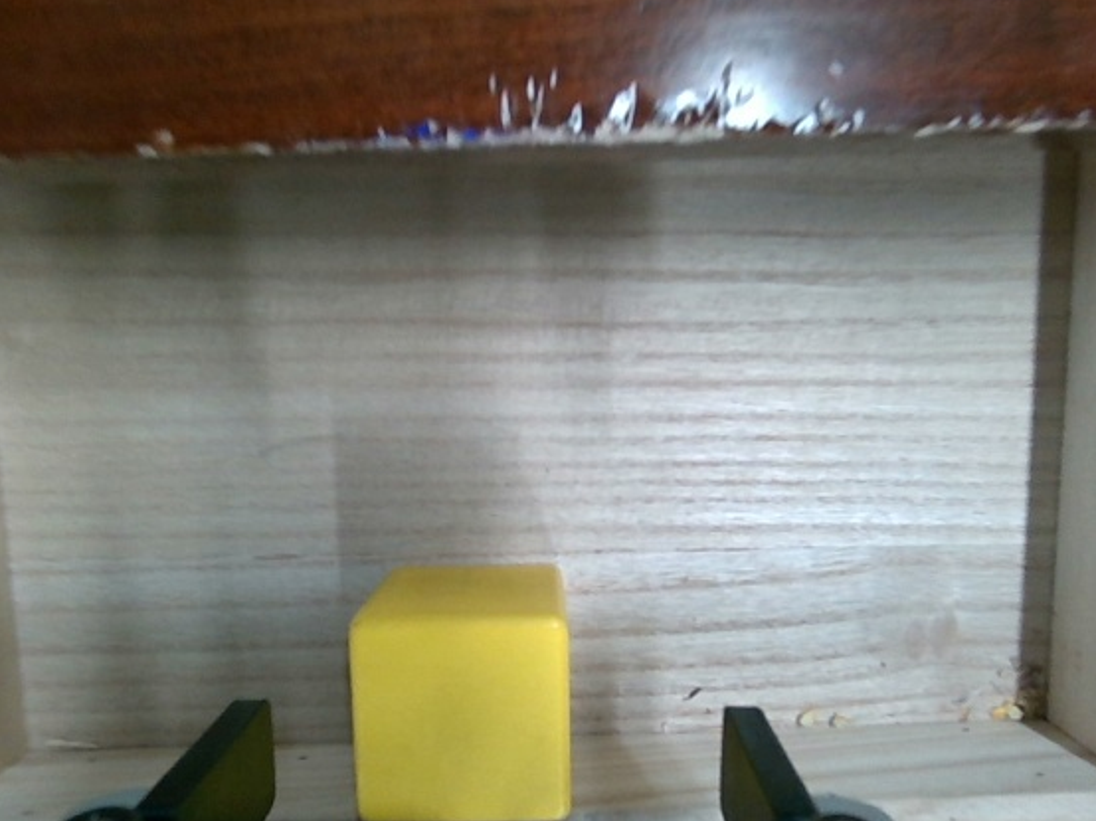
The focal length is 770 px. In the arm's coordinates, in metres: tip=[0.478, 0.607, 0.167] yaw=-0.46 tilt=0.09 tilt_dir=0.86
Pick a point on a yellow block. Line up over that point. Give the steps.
Yellow block: at (461, 695)
Spot straight below the gripper: (506, 705)
Gap right in the picture ≈ -0.010 m
Gap up in the picture ≈ 0.003 m
Picture right, in the arm's axes = (cos(yaw), sin(yaw)) = (cos(-0.46), sin(-0.46)) = (0.896, -0.444)
Picture up, in the arm's axes = (-sin(yaw), cos(yaw)) = (0.444, 0.896)
Move = gap right × picture right + gap up × picture up = -0.010 × (0.896, -0.444) + 0.003 × (0.444, 0.896) = (-0.008, 0.007) m
New position = tip + move = (0.478, 0.607) + (-0.008, 0.007) = (0.470, 0.614) m
Distance to move = √((-0.008)² + 0.007²) = 0.011 m
Lined up before moving (within 0.02 m)? 0.011 < 0.02, so yes
